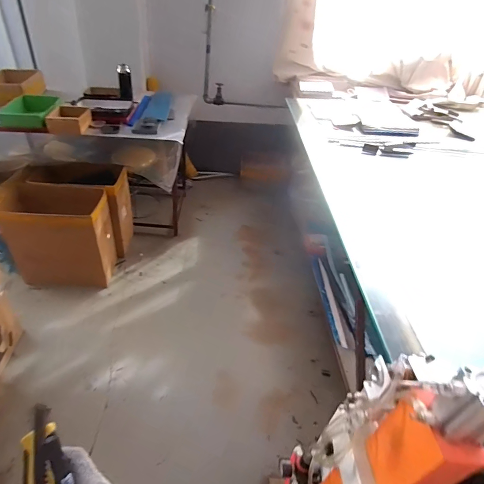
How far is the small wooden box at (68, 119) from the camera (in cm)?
174.1
